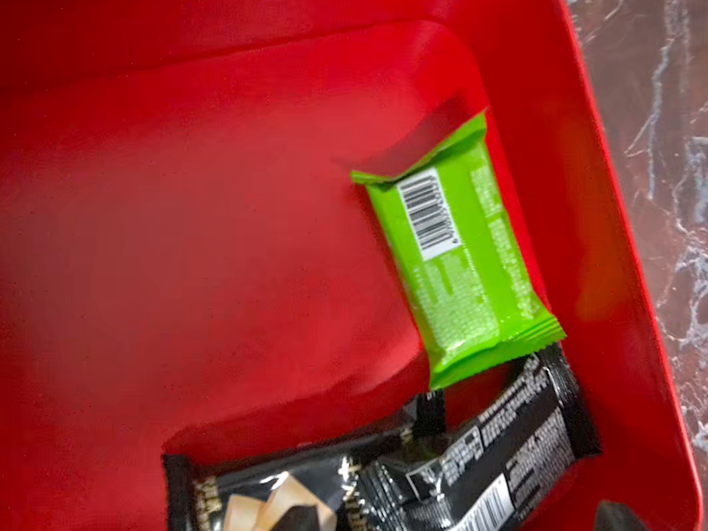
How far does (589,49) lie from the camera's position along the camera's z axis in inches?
6.98

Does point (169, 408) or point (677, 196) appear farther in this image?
point (677, 196)

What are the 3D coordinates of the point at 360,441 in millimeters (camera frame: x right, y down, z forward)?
(3, 51, 141)

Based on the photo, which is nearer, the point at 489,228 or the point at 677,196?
the point at 489,228

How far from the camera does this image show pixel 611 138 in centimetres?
17.8

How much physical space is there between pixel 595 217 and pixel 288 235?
3.89 inches

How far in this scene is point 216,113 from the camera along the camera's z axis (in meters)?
0.154

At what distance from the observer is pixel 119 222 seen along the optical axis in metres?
0.150

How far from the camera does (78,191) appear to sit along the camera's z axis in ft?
0.488

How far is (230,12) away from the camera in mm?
131

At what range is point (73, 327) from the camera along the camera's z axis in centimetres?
14.7

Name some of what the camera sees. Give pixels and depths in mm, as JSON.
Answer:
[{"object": "green packet", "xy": [458, 251], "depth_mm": 148}, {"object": "black packet", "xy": [500, 481], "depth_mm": 140}]

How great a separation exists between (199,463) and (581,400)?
13.1 centimetres

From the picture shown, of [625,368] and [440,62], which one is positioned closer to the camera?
[625,368]

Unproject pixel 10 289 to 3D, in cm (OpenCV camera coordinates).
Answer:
(-9.0, 0.6, 14.6)

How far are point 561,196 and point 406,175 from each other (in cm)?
5.2

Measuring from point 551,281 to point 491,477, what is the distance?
0.071 m

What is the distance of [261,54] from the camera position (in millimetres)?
156
